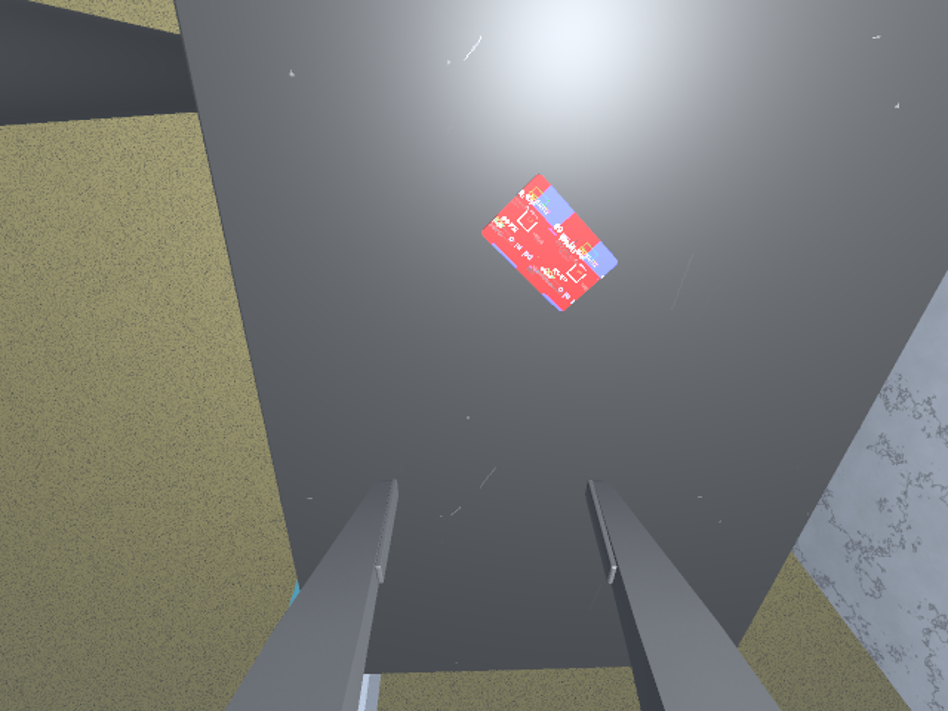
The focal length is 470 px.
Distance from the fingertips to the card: 214 mm.
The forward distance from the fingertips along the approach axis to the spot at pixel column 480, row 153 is 210 mm.
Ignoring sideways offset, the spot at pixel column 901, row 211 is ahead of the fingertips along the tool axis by 223 mm.
